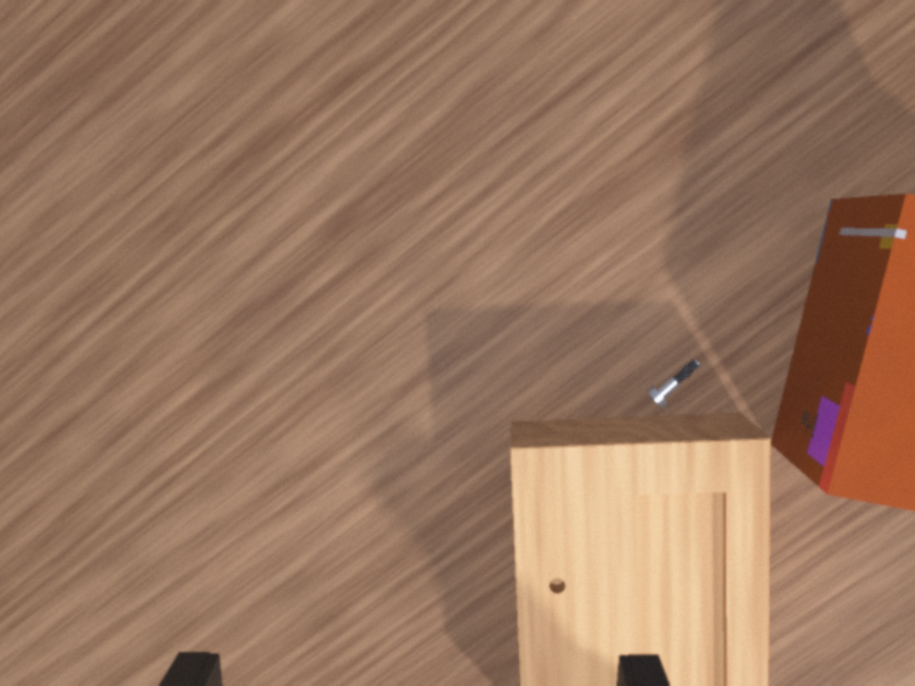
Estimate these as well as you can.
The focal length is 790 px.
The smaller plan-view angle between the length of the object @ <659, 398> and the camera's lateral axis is 44°.
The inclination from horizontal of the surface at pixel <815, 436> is 90°.
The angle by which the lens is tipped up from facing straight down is 10°.
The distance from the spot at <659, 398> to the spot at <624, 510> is 47 millimetres.
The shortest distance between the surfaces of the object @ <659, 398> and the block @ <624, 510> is 4 millimetres.
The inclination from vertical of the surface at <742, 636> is 90°.
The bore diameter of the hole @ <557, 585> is 6 millimetres.
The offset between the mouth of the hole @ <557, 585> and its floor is 7 millimetres.
